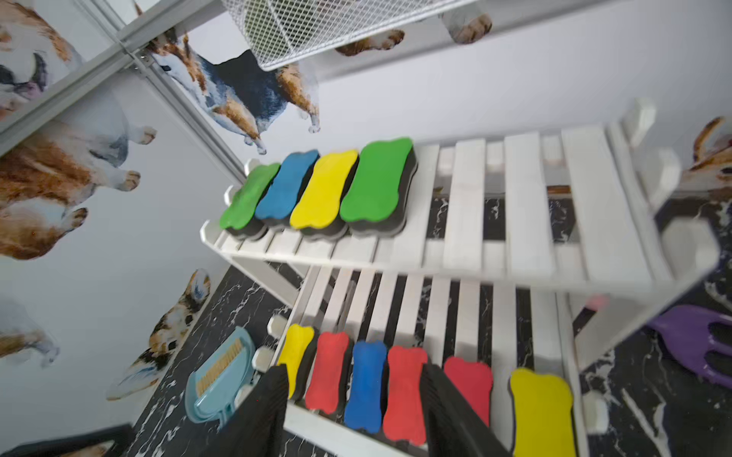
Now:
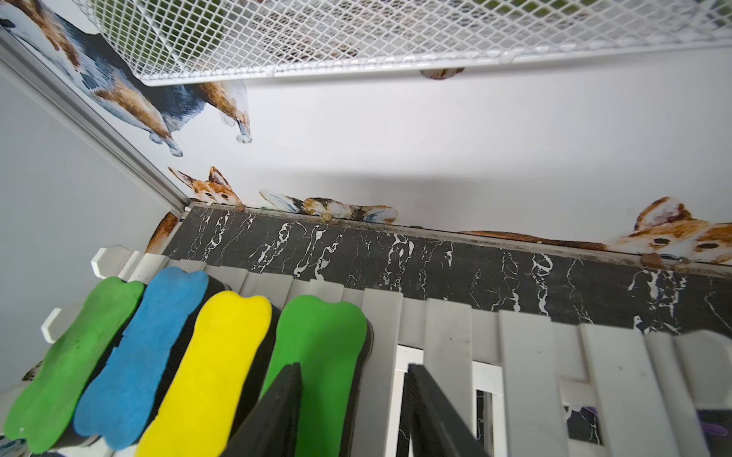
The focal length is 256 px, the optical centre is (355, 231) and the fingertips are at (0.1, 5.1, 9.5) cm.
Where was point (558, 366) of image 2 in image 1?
[542, 154]
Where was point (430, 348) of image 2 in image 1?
[457, 164]
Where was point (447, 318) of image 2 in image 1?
[469, 149]
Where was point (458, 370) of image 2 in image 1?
[476, 169]
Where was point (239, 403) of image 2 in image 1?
[343, 189]
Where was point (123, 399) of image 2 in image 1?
[279, 201]
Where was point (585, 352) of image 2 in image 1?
[562, 144]
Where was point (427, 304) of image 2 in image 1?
[456, 147]
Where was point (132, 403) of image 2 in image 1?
[284, 201]
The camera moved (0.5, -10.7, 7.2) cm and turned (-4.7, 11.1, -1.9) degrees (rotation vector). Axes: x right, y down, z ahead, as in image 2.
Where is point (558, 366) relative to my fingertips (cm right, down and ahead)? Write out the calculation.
Match in image 1: (542, 154)
Lens distortion: small
Corrected for the turn = (542, 154) rotated by (4.7, -11.1, 1.9) degrees = (481, 146)
Disparity in y = 146 − 366 = -220 px
Pixels from centre = 146 − 231 = -85 px
Depth = (focal length × move down − pixels from centre × move ahead) ÷ disparity = (256 × (-10.7) − (-85) × 7.2) ÷ (-220) = (-2739.2 − (-612)) ÷ (-220) = -2127.2 ÷ (-220) = 9.7 cm
Right of the camera ≈ 7.7 cm
Down from the camera ≈ 4.8 cm
Offset = (right, down, depth) − fingertips = (7.7, 4.8, 9.7) − (0.1, 5.1, 9.5) = (7.6, -0.3, 0.2) cm
If I closed now, would that point be between the fingertips? no
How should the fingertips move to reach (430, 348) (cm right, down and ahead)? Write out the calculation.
Match in image 1: (457, 164)
Lens distortion: small
Corrected for the turn = (457, 164) rotated by (4.7, -11.1, 1.9) degrees = (407, 148)
Disparity in y = 148 − 348 = -200 px
Pixels from centre = 148 − 231 = -83 px
Depth = (focal length × move down − pixels from centre × move ahead) ÷ disparity = (256 × (-10.7) − (-83) × 7.2) ÷ (-200) = (-2739.2 − (-597.6)) ÷ (-200) = -2141.6 ÷ (-200) = 10.7 cm
Right of the camera ≈ 3.2 cm
Down from the camera ≈ 4.5 cm
Offset = (right, down, depth) − fingertips = (3.2, 4.5, 10.7) − (0.1, 5.1, 9.5) = (3.1, -0.6, 1.2) cm
If I closed now, would that point be between the fingertips? maybe
